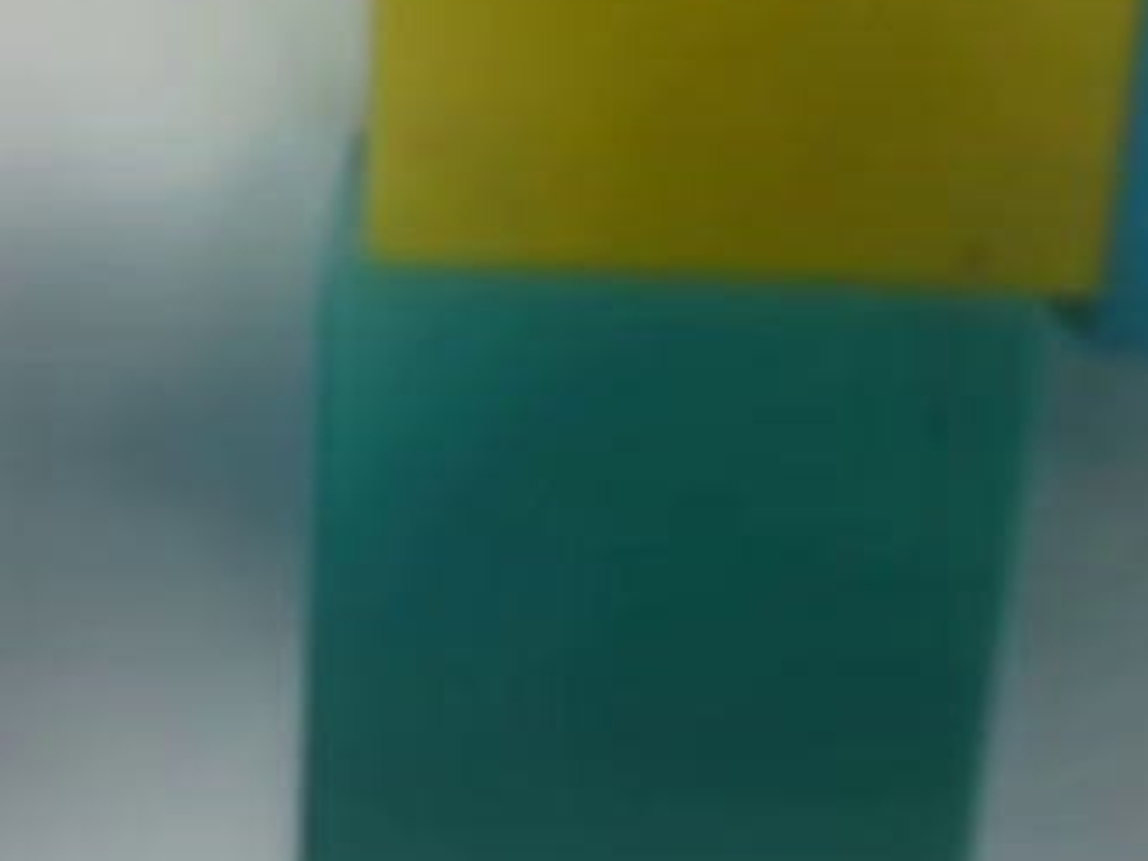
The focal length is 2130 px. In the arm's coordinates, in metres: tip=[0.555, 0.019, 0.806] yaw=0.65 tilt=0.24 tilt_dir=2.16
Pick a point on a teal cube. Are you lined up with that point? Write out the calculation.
Teal cube: at (666, 582)
Going straight down, the gripper lands at: (657, 778)
Gap right in the image ≈ 0.000 m
Gap up in the image ≈ 0.012 m
Image right, in the arm's axes = (cos(yaw), sin(yaw)) = (cos(0.65), sin(0.65)) = (0.796, 0.605)
Image up, in the arm's axes = (-sin(yaw), cos(yaw)) = (-0.605, 0.796)
Move = gap right × image right + gap up × image up = 0.000 × (0.796, 0.605) + 0.012 × (-0.605, 0.796) = (-0.007, 0.010) m
Target = tip + move = (0.555, 0.019) + (-0.007, 0.010) = (0.548, 0.029) m
Distance to move = √((-0.007)² + 0.010²) = 0.012 m
Lined up (within 0.02 m)? 0.012 < 0.02, so yes
